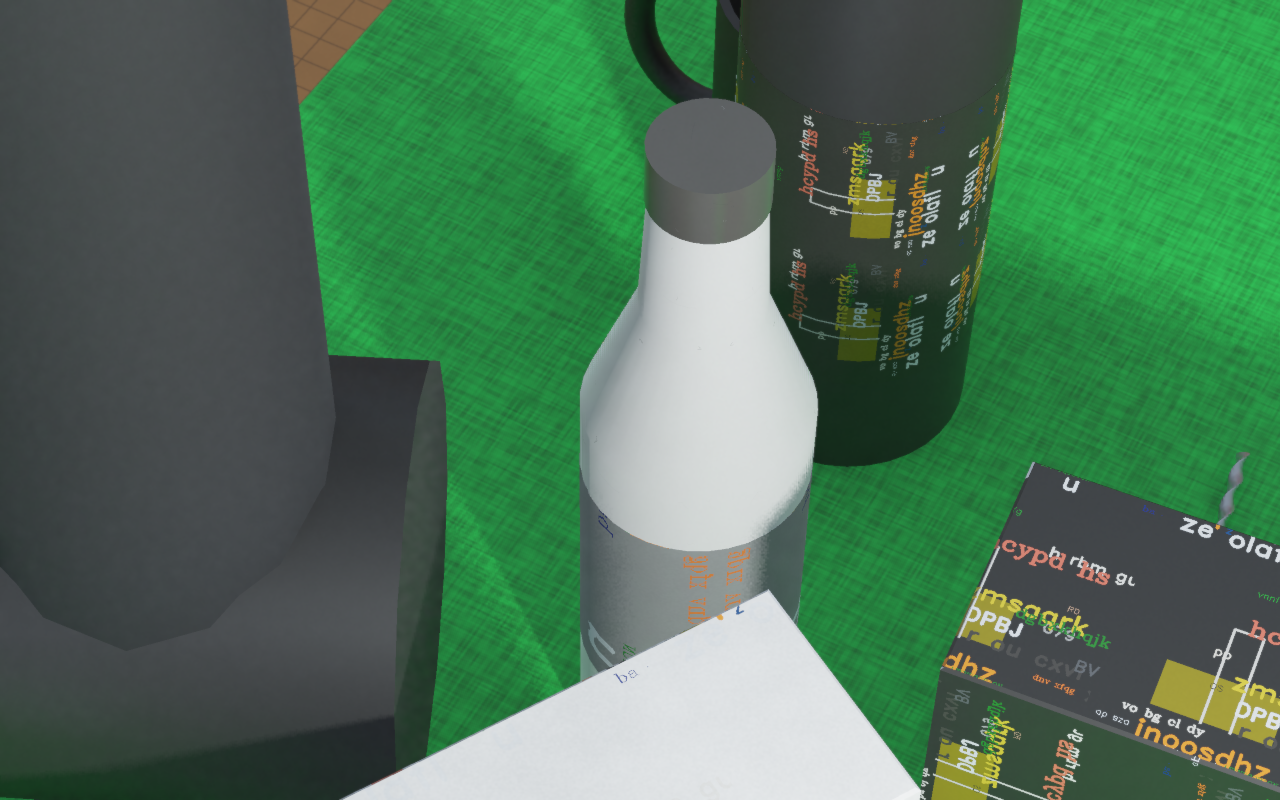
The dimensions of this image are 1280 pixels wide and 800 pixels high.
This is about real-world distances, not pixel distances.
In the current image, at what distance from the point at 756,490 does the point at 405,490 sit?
0.482 feet

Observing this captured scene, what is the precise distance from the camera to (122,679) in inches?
24.21

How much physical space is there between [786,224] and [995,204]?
162 millimetres

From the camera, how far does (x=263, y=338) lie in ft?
1.830

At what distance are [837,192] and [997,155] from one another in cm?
5.3

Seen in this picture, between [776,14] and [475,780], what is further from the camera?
[776,14]

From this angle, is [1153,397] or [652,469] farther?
[1153,397]

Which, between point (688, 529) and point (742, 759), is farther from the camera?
point (688, 529)

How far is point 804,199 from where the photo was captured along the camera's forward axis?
32.66 inches

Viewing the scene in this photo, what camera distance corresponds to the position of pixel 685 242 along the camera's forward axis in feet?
2.257

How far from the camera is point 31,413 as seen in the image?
552mm

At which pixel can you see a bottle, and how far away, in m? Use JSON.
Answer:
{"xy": [694, 403], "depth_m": 0.722}

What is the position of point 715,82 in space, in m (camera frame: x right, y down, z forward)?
(0.024, -0.099, 0.936)

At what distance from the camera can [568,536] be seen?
35.36 inches

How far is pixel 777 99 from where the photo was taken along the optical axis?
80.9cm

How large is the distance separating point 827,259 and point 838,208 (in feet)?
0.072

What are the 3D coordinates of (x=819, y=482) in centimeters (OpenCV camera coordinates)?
(5.5, 2.5, 91.2)

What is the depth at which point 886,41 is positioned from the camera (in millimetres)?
775
